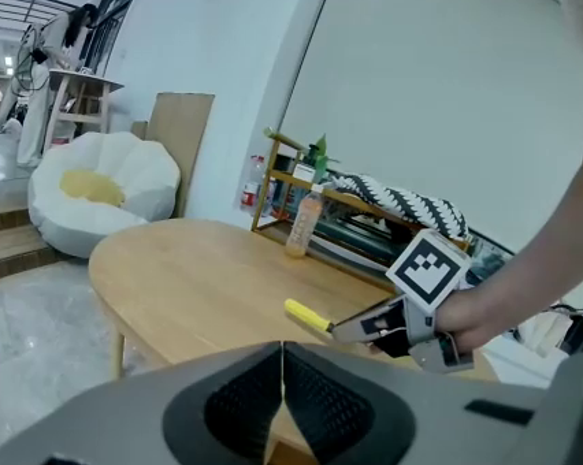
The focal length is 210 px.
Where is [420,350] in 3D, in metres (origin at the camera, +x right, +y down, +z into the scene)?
(0.154, 0.138, 0.201)

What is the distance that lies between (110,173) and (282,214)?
3.797ft

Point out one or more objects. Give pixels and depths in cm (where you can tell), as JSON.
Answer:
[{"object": "low shelf", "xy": [379, 216]}, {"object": "white beanbag", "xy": [107, 186], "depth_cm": 96.7}, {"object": "yellow handle", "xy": [308, 317], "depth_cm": 31.7}]

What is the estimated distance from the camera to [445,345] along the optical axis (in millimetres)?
192

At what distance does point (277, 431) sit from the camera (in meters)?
0.169

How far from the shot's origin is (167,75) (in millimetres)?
1226

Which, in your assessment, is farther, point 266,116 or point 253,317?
point 266,116

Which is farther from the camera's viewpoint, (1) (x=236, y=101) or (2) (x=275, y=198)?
(2) (x=275, y=198)

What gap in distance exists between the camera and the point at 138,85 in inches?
54.19

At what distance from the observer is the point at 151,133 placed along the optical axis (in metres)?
1.312

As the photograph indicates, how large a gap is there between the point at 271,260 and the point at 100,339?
2.288ft

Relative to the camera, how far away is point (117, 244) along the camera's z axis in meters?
0.374

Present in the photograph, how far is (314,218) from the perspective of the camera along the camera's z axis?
58.3cm

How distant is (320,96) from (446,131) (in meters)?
0.697

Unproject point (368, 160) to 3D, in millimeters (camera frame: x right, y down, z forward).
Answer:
(408, -381, 1037)

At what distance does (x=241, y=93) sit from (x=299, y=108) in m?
0.338

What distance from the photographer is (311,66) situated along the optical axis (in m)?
1.050

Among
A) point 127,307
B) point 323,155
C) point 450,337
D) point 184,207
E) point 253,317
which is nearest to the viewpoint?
point 450,337
